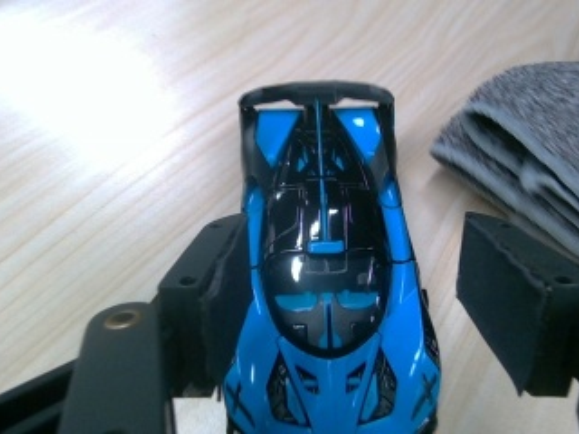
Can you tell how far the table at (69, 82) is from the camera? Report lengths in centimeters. 24.0 centimeters
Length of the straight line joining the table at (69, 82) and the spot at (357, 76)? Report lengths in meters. 0.171 meters
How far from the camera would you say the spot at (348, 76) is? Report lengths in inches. 9.2 inches
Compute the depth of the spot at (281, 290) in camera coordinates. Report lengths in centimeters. 13.0 centimeters
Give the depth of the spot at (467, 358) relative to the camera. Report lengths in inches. 5.4 inches
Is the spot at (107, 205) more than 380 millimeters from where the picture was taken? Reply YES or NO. NO
